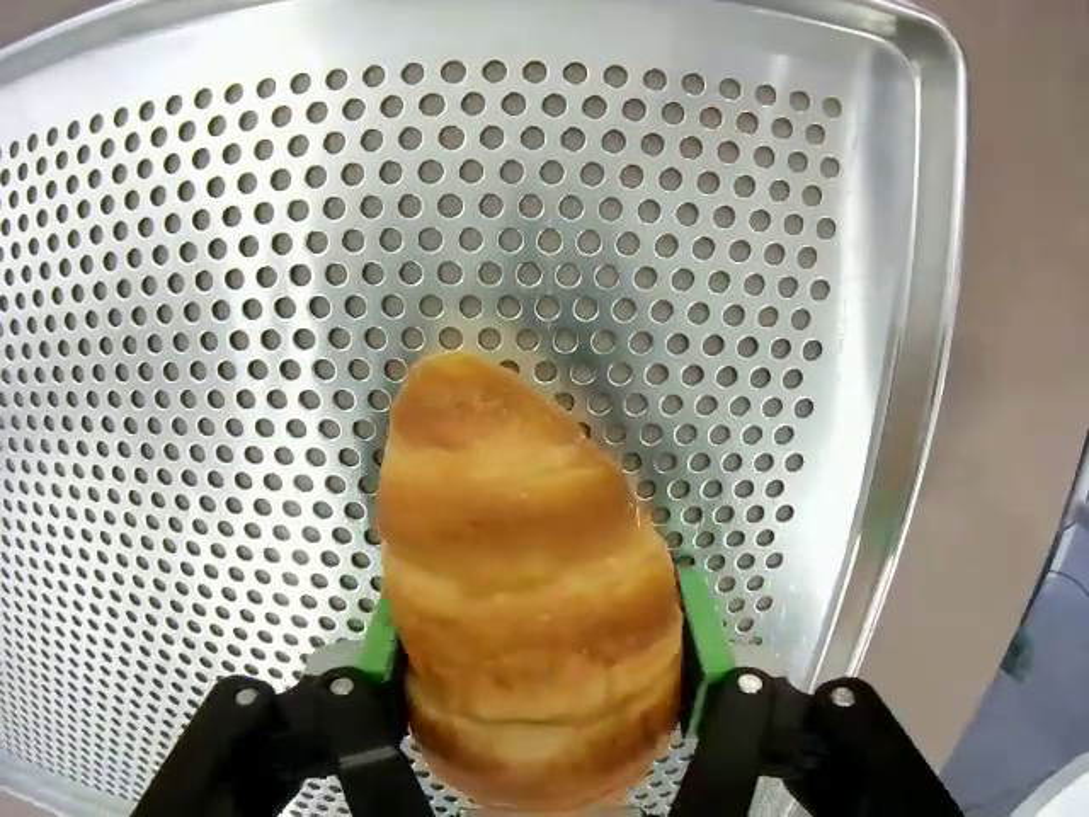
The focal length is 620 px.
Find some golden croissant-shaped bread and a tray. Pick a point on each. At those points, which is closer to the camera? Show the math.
Golden croissant-shaped bread: at (531, 588), depth ≈ 9.8 cm
Tray: at (683, 208), depth ≈ 12.1 cm
Depths: 9.8 < 12.1
Closer: golden croissant-shaped bread
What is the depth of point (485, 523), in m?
0.098
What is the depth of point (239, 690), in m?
0.090
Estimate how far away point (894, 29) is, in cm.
10.1
